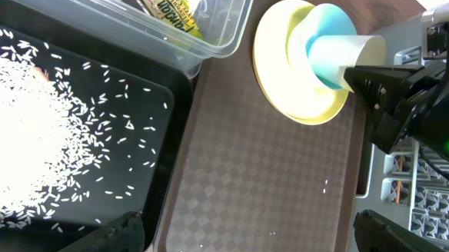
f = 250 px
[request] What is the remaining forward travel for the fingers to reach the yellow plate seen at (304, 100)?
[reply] ~0.294 metres.
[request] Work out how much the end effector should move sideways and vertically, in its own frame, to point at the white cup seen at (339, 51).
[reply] Right by 0.112 metres, then up by 0.031 metres.
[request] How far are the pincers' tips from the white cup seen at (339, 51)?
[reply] ~0.275 metres.
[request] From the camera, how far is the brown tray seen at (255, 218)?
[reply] ~0.332 metres.
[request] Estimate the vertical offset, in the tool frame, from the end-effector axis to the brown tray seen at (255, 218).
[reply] Down by 0.172 metres.
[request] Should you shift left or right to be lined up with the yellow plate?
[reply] Right.
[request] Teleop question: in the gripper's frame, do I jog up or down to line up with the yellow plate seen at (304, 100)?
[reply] Down.
